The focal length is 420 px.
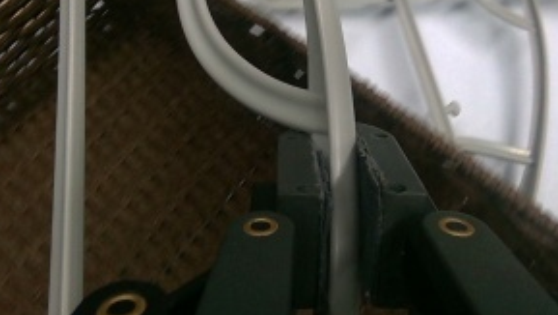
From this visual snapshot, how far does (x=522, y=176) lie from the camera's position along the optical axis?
0.920 feet

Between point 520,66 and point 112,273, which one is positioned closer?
point 112,273

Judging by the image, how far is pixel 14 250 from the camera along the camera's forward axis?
277 mm

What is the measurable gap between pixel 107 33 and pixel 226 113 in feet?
0.395

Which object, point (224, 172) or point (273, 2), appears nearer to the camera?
point (224, 172)

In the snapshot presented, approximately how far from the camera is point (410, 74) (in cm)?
31.7

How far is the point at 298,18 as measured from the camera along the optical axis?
341 millimetres

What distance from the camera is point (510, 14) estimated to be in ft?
1.024

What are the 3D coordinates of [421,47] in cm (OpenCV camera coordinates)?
(11.4, -8.8, 32.5)

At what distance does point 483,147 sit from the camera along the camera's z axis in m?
0.290

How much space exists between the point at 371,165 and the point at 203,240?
20.4 cm

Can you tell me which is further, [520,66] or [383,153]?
[520,66]

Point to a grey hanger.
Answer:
(325, 45)

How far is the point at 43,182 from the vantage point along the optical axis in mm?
292

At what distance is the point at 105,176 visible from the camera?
0.949ft

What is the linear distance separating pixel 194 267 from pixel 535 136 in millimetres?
251

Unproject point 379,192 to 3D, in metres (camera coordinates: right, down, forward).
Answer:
(0.018, 0.006, 0.076)

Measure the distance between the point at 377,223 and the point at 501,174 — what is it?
0.805 ft
